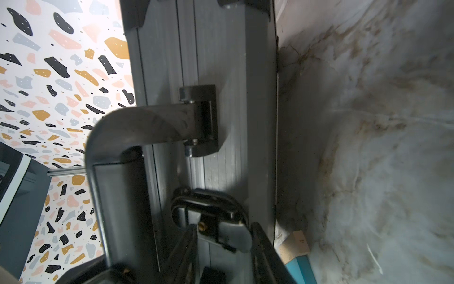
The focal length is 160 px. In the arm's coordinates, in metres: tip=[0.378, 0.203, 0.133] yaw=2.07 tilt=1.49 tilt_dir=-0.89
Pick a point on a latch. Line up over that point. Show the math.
Latch: pixel (220, 221)
Going straight down, the gripper lands at: (224, 231)
Gap right in the image ~ -0.004 m
Gap up in the image ~ 0.005 m
Image right, in the arm's axes = (cos(yaw), sin(yaw)) = (cos(2.07), sin(2.07)) = (-0.479, 0.878)
Image up, in the arm's axes = (-sin(yaw), cos(yaw)) = (-0.878, -0.479)
Move = gap right * image right + gap up * image up = -0.004 * (-0.479, 0.878) + 0.005 * (-0.878, -0.479) = (-0.002, -0.006) m
New position = tip + move = (0.378, 0.203) + (-0.002, -0.006) = (0.376, 0.197) m
Distance to move = sqrt((-0.002)**2 + (-0.006)**2) = 0.006 m
Lined up to begin with (within 0.02 m)? 0.006 < 0.02, so yes
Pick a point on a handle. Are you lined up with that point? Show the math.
Handle: pixel (123, 137)
Going straight down, the gripper lands at: (224, 231)
Gap right in the image ~ -0.020 m
Gap up in the image ~ 0.054 m
Image right, in the arm's axes = (cos(yaw), sin(yaw)) = (cos(2.07), sin(2.07)) = (-0.479, 0.878)
Image up, in the arm's axes = (-sin(yaw), cos(yaw)) = (-0.878, -0.479)
Move = gap right * image right + gap up * image up = -0.020 * (-0.479, 0.878) + 0.054 * (-0.878, -0.479) = (-0.038, -0.043) m
New position = tip + move = (0.378, 0.203) + (-0.038, -0.043) = (0.340, 0.160) m
Distance to move = sqrt((-0.038)**2 + (-0.043)**2) = 0.057 m
Lined up (within 0.02 m)? 0.057 >= 0.02, so no
